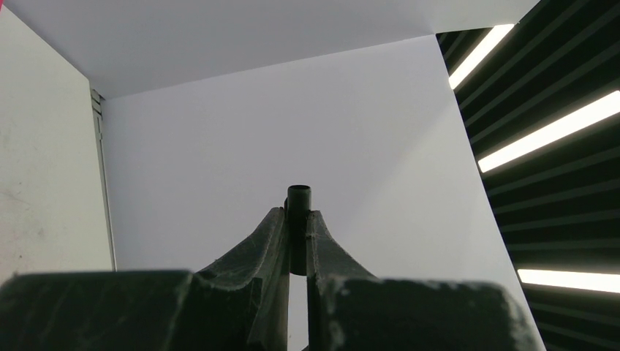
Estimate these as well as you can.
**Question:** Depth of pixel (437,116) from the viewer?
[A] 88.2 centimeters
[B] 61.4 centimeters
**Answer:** A

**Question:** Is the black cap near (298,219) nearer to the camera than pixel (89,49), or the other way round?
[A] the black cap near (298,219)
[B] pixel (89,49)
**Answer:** A

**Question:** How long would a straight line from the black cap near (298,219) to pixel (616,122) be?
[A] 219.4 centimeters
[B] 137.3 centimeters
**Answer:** A

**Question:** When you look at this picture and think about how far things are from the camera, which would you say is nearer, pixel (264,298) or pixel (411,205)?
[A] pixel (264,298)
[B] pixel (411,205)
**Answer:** A

